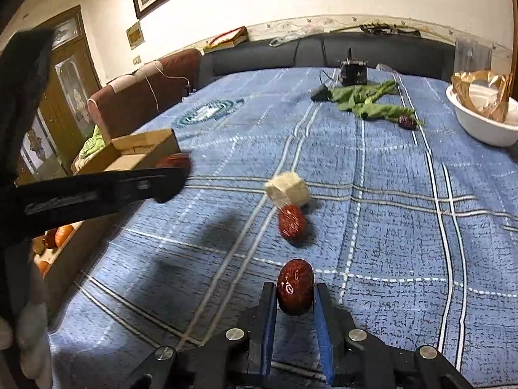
Question: To widen the gap between the dark date at pixel (x=406, y=122) and the smaller red date at pixel (x=295, y=291) by moving only the dark date at pixel (x=406, y=122), should it be shoved right or left in the image?
Answer: Right.

Question: If each object's y is its pixel distance from the top edge of the image, which is nearer zero, the smaller red date at pixel (x=295, y=291) or the pale chunk at pixel (x=288, y=193)?
Answer: The pale chunk.

Question: To shift a digital zoom from framing the dark date at pixel (x=406, y=122) to framing the pale chunk at pixel (x=288, y=193), which horizontal direction must the view pan in the image, right or left?
Answer: Left.

Question: If this photo were flipped upside down, would the dark date at pixel (x=406, y=122) appear below the pale chunk at pixel (x=288, y=193)?
Answer: Yes.

Question: Turn the image upside down: which of the smaller red date at pixel (x=295, y=291) or the dark date at pixel (x=406, y=122) would now appear higher?
Answer: The smaller red date.

Question: After exchanging the positions of the smaller red date at pixel (x=295, y=291) and the pale chunk at pixel (x=288, y=193), would the camera see the pale chunk at pixel (x=288, y=193) as the more distant of the two?
Answer: No.

